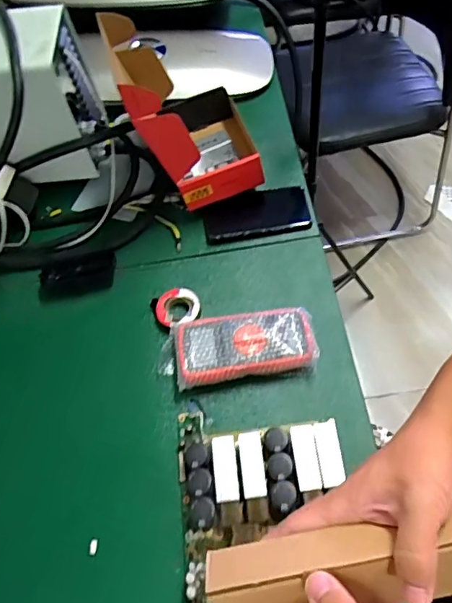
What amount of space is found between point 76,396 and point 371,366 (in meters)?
0.930

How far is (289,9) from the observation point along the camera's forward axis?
1.495 m

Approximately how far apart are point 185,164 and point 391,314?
1.013 m

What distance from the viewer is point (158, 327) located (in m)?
0.749

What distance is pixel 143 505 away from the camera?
2.140 ft

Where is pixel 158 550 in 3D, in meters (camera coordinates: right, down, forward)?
(-0.079, 0.290, 0.625)

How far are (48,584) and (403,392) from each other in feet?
3.429

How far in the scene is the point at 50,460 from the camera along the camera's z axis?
71.2 cm

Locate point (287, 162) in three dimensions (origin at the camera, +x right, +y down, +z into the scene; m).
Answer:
(0.107, -0.239, 0.883)

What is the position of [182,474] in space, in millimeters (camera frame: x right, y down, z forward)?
(-52, 211, 649)

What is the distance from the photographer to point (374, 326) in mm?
1528

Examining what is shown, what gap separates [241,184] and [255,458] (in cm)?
39.8

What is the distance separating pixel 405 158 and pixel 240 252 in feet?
3.983

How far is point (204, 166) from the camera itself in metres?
0.844

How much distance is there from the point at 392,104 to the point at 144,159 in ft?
2.724

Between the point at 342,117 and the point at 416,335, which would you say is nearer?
the point at 342,117

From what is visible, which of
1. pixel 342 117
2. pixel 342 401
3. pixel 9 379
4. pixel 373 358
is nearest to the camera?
pixel 342 401

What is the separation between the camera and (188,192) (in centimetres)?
77.9

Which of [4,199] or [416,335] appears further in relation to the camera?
[416,335]

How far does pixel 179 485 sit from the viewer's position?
2.131 ft

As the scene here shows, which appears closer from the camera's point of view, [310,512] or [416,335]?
[310,512]

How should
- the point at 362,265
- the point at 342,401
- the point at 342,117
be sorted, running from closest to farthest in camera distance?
1. the point at 342,401
2. the point at 342,117
3. the point at 362,265

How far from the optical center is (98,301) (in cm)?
77.8
